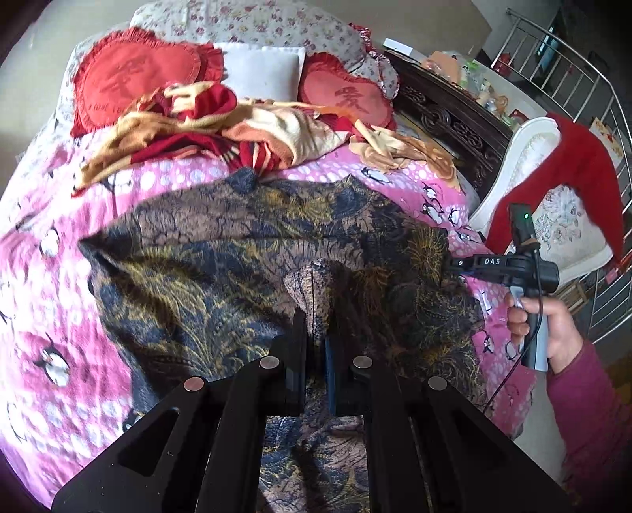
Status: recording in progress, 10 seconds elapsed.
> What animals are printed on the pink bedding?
Penguins
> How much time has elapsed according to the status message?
10 seconds
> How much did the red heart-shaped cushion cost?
The photo can't show what the cushion cost.
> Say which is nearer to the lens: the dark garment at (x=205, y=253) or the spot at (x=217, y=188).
The dark garment at (x=205, y=253).
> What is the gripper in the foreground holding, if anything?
It is pinching a fold of the dark patterned fabric.
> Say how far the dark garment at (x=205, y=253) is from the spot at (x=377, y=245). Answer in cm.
18.6 cm.
